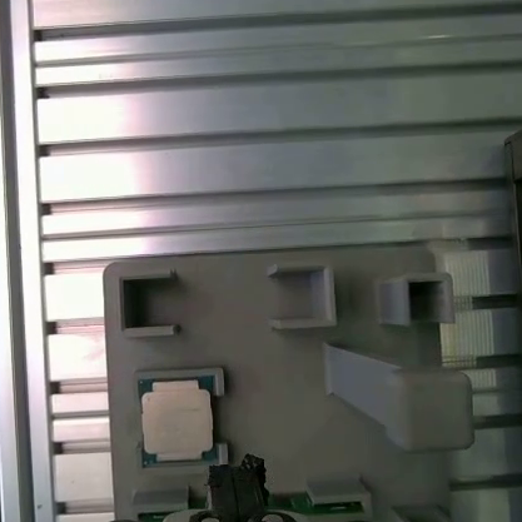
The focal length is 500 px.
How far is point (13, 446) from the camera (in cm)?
32.9
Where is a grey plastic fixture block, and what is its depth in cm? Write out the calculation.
Pixel: (422, 403)
Edge pixels: (389, 439), (403, 368)
Apparent size = √((403 − 389)² + (439 − 368)²) = 72 px
Physical size ≈ 2.8 cm
Depth = focal length × physical size ÷ apparent size = 500 × 2.8 ÷ 72 = 19.4 cm
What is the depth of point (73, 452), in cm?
33.1
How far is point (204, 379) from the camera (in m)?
0.311
